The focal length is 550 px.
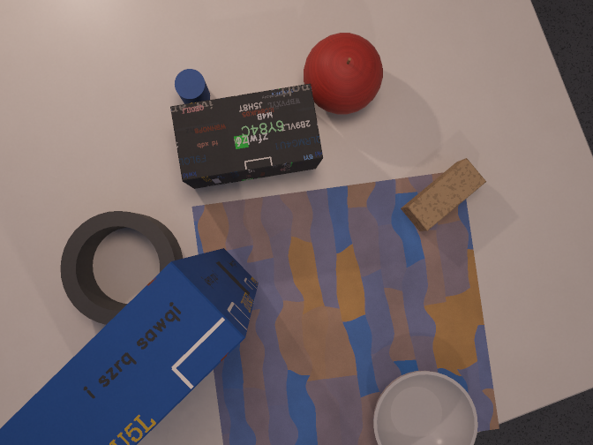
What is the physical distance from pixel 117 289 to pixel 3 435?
0.982 ft

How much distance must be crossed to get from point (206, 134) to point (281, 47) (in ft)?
0.472

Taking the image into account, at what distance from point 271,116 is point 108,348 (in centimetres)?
27.7

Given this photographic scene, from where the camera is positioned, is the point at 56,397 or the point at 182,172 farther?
the point at 182,172

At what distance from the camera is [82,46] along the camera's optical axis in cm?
54.1

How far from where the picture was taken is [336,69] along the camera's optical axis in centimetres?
48.5

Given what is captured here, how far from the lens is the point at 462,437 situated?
52.5cm

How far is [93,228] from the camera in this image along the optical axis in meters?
0.489

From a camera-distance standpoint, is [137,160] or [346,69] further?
[137,160]

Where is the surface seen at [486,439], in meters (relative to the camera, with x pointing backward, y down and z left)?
(-1.375, 0.531, -0.465)

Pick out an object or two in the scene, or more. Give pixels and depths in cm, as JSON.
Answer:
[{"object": "box", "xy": [443, 195], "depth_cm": 52.4}]

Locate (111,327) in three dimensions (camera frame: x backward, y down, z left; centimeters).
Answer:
(-24.5, 4.7, 8.4)

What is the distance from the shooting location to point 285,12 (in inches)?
21.72

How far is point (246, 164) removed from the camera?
46.9cm

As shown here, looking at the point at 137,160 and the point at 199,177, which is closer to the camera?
the point at 199,177

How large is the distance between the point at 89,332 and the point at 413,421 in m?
0.329

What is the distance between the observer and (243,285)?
41.2cm

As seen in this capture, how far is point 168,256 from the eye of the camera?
0.492 metres
